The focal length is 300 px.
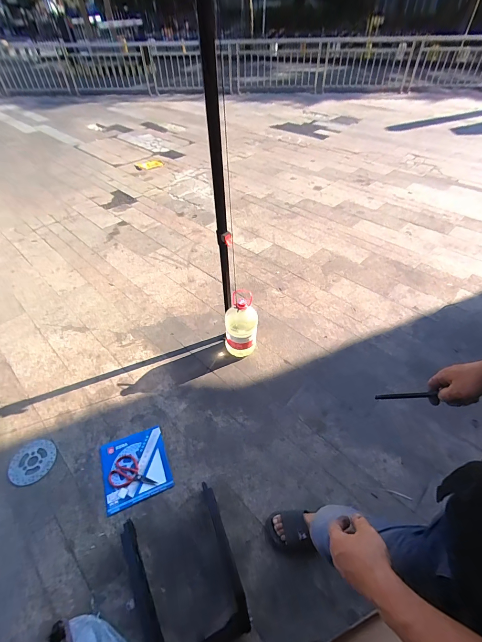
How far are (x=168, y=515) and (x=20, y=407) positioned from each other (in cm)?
80.3

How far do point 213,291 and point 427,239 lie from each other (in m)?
1.543

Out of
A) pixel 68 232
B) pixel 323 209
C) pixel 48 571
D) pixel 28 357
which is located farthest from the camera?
pixel 323 209

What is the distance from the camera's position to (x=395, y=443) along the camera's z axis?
1179 millimetres

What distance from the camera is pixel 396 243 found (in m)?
2.107

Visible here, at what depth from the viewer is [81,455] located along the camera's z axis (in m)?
1.169

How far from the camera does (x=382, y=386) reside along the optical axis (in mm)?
1364

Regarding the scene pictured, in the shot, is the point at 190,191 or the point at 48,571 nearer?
the point at 48,571

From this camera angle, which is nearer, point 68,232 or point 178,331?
point 178,331

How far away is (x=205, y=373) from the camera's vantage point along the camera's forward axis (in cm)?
142.3

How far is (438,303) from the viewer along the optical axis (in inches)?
66.57

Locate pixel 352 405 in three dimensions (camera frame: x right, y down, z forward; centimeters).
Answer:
(48.3, 36.7, 128.9)

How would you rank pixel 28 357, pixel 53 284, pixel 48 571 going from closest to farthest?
pixel 48 571 → pixel 28 357 → pixel 53 284

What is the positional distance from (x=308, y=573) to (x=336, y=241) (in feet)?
6.123

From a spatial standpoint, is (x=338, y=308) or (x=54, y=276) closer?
(x=338, y=308)

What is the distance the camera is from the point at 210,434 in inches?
48.46

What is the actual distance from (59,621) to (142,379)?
0.802 meters

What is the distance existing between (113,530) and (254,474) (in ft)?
1.679

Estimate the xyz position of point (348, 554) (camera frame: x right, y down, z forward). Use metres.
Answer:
(0.146, 0.318, 0.405)

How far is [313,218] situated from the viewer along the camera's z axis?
2.331 metres

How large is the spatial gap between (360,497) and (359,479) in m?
0.062

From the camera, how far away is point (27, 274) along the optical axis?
187.6 centimetres

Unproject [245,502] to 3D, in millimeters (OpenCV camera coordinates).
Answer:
(14, 638, 1048)
